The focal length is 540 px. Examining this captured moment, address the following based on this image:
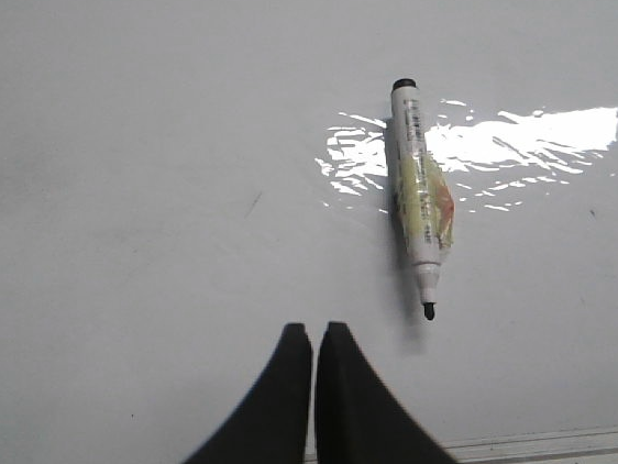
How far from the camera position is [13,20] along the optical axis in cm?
34.0

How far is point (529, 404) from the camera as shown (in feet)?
0.84

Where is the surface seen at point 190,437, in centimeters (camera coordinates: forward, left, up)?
(25.6, 5.4, -9.4)

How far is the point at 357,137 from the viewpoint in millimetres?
308

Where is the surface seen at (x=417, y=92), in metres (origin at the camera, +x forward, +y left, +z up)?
(0.289, -0.058, 0.075)

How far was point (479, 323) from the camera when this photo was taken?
270 mm

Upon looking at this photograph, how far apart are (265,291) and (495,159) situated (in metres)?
0.15

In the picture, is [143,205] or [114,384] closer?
[114,384]

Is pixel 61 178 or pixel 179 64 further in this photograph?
pixel 179 64

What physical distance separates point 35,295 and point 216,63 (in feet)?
0.54

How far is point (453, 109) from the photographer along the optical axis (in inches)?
12.30

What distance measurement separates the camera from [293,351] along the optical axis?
0.322ft

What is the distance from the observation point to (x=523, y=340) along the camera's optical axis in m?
0.27

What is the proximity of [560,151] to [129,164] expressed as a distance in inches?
9.50

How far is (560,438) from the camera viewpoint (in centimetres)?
25.2

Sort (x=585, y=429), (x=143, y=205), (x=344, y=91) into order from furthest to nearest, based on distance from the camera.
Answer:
(x=344, y=91) > (x=143, y=205) > (x=585, y=429)

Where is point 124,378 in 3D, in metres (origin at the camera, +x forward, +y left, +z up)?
(0.265, 0.088, -0.070)

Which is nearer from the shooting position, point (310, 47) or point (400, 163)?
point (400, 163)

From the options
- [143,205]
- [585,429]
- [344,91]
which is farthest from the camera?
[344,91]

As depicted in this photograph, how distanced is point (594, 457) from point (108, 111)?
30.5 cm

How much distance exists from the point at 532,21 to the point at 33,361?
33.9 centimetres

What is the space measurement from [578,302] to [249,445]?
24.6 cm

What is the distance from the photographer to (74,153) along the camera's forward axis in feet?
1.01
